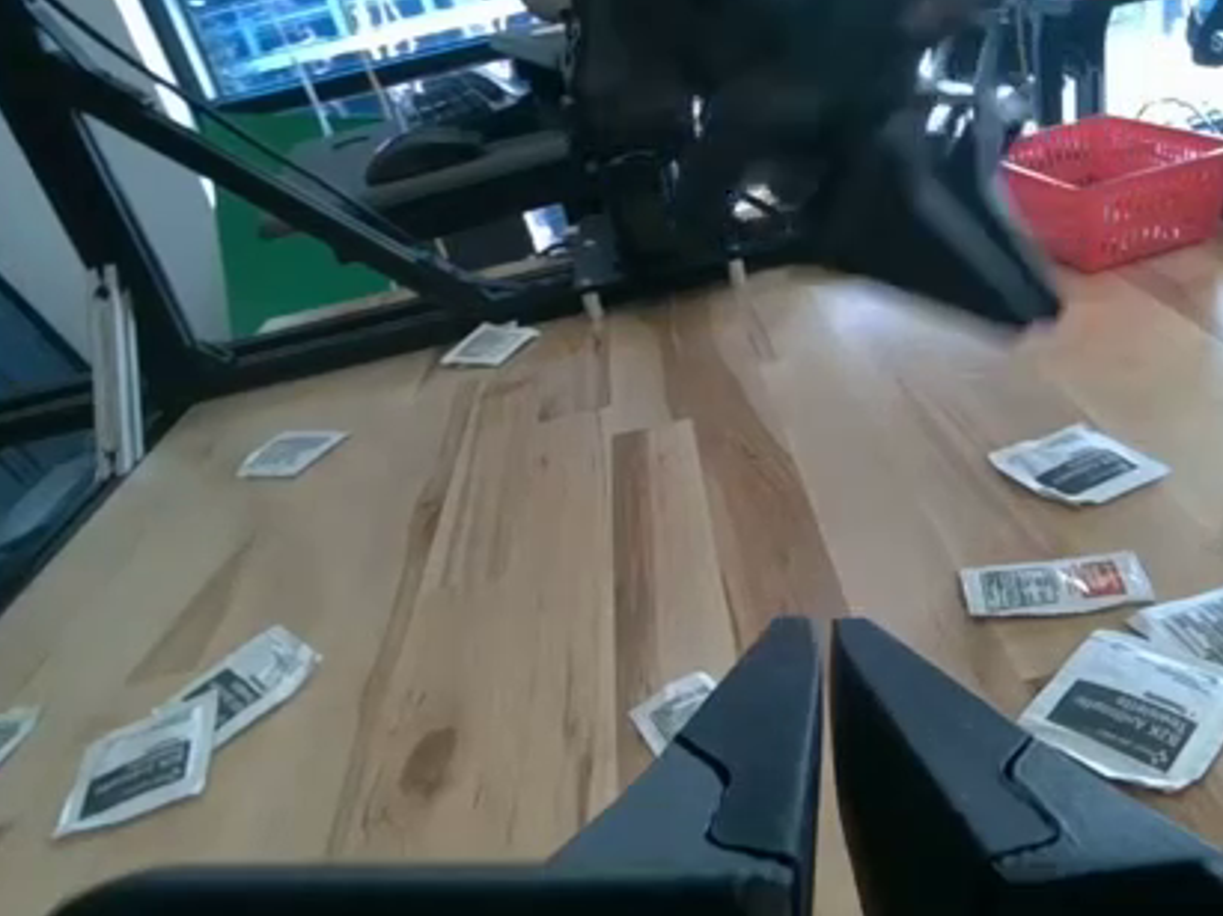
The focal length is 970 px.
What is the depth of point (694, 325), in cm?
63.7
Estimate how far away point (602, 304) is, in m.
0.70
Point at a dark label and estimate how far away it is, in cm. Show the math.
Position in the image: (1102, 712)
Edges: (1067, 696), (1184, 748)
Apparent size = sqrt((1184 - 1067)^2 + (748 - 696)^2) = 128 px
Actual size: about 3.5 cm
Depth = focal length * actual size / apparent size = 970 * 3.5 / 128 = 26.5 cm
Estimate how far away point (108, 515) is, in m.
0.55
